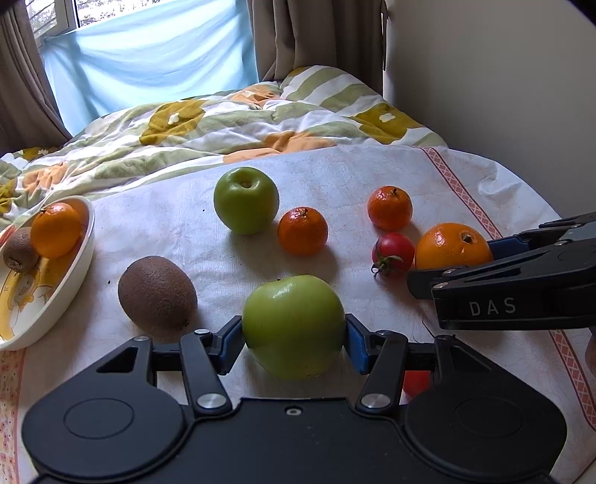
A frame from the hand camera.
1. Assuming the axes x right, y down, z forward, what is the location of the green apple in cm relative to the camera?
(0.0, 2.9, 11.7)
